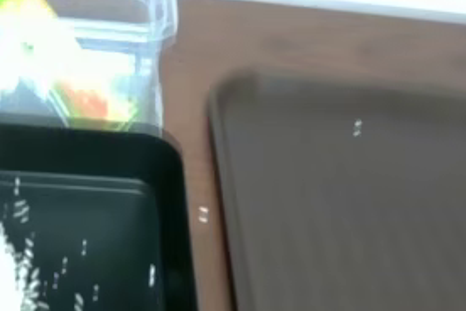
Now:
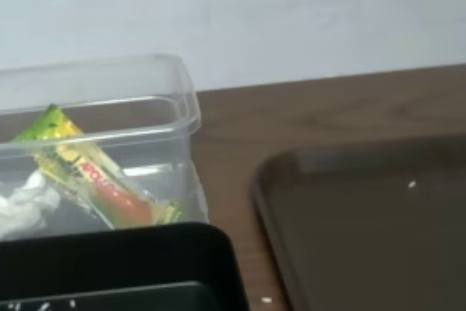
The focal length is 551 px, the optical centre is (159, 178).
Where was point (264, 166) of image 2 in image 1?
[225, 84]
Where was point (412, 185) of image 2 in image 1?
[358, 125]
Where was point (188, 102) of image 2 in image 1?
[166, 6]
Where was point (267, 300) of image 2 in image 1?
[204, 209]
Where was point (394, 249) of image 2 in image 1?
[328, 184]
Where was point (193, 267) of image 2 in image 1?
[140, 169]
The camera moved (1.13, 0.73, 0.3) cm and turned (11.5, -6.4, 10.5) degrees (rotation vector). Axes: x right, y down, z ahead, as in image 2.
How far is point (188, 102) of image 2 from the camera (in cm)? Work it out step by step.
In image 1: (166, 6)
Lens distortion: small
With the camera's turn undone = (166, 6) rotated by (-11.5, 6.4, -10.5) degrees = (206, 117)
Shift in x = 206 - 188 = 18 px
Pixels from centre = 206 - 159 = 47 px
Depth = (focal length * move right - pixels from centre * move ahead) / shift = (551 * 1.13 - 47 * 0.3) / 18 = (622.63 - 14.1) / 18 = 608.53 / 18 = 33.8 cm
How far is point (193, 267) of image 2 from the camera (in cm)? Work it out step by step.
In image 1: (140, 169)
Lens distortion: small
With the camera's turn undone = (140, 169) rotated by (-11.5, 6.4, -10.5) degrees = (211, 278)
Shift in x = 211 - 193 = 18 px
Pixels from centre = 211 - 159 = 52 px
Depth = (focal length * move right - pixels from centre * move ahead) / shift = (551 * 1.13 - 52 * 0.3) / 18 = (622.63 - 15.6) / 18 = 607.03 / 18 = 33.7 cm
